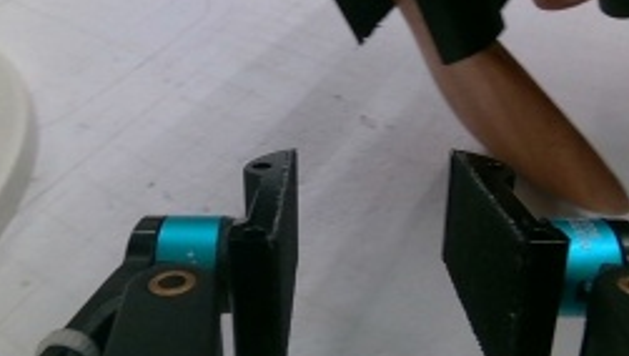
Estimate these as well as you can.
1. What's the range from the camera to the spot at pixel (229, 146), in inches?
8.9 in
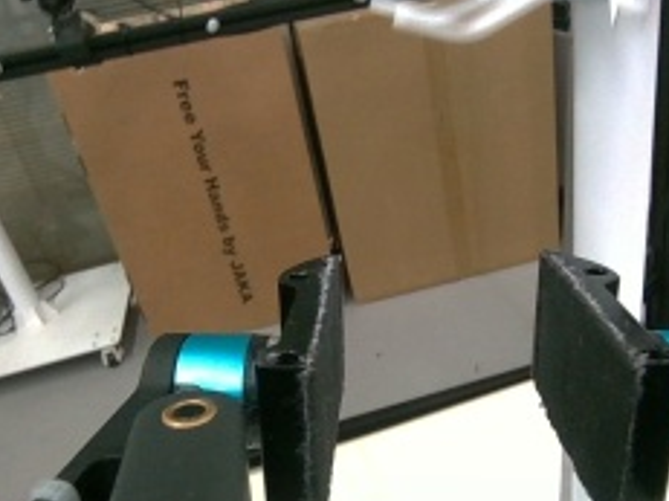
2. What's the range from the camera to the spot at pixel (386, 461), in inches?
22.7 in
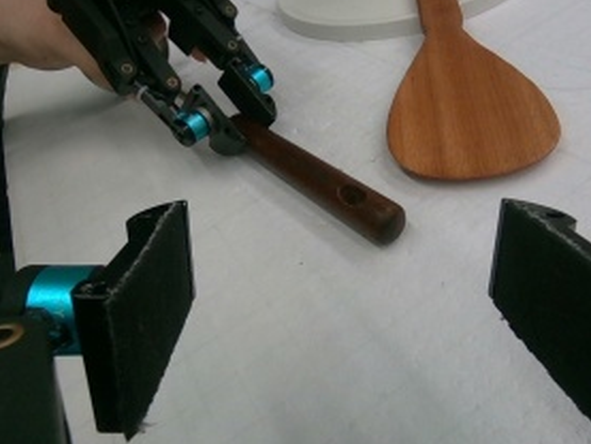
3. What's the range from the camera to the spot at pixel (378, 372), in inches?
6.1 in
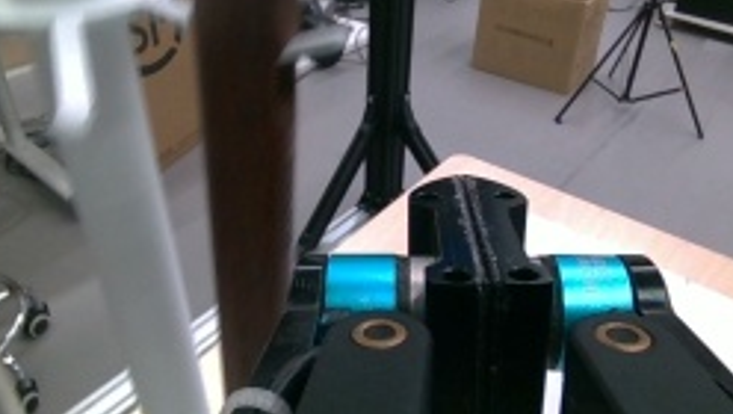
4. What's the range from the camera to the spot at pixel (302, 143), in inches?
81.7 in
